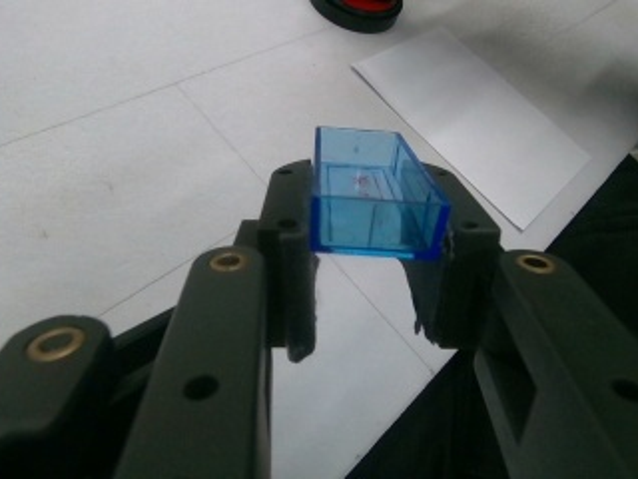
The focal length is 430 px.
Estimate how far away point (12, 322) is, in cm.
15.9
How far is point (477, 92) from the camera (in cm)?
30.4
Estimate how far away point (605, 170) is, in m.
0.30
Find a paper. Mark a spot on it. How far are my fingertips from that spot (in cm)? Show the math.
Where the fingertips would meet: pixel (348, 220), depth ≈ 10.8 cm
Paper: pixel (485, 128), depth ≈ 28.7 cm
Ahead = object depth - fingertip depth = 28.7 - 10.8 = 17.9 cm
Right of the fingertips ≈ 9.9 cm
Down from the fingertips ≈ -6.9 cm
Total distance = √(ahead² + right² + down²) = √(17.9² + 9.9² + (-6.9)²) = 21.6 cm
